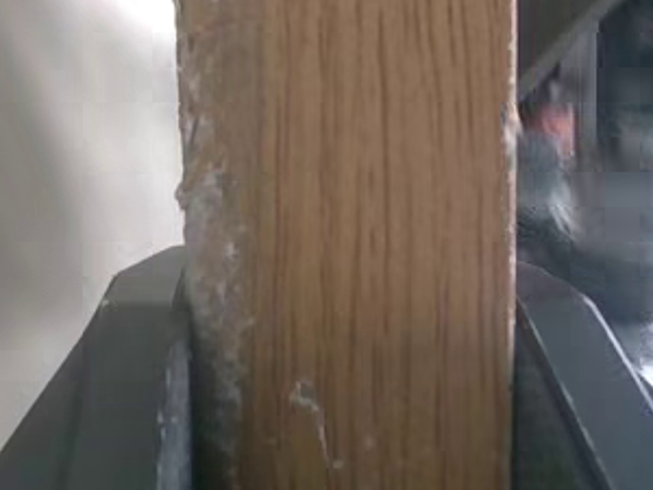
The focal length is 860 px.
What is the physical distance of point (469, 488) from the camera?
2.74 inches

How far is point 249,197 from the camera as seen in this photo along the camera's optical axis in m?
0.068

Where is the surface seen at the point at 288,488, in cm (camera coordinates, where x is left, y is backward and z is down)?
(0.3, -6.9, 1.9)

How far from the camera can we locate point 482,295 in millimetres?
69

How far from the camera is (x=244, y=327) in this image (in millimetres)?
69

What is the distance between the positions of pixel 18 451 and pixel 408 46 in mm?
42

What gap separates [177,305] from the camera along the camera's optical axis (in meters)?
0.076

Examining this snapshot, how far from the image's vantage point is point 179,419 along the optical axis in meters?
0.069

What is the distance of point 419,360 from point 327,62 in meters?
0.024

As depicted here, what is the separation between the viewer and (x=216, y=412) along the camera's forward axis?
71 mm

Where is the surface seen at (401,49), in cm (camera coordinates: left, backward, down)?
(-0.6, -6.8, -1.5)

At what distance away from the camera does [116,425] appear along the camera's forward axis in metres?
0.062

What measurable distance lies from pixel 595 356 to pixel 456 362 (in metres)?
0.011

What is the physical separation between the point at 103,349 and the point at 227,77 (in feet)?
0.080

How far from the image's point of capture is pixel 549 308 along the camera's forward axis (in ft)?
0.249

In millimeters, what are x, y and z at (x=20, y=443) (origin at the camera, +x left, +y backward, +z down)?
(22, -61, 15)
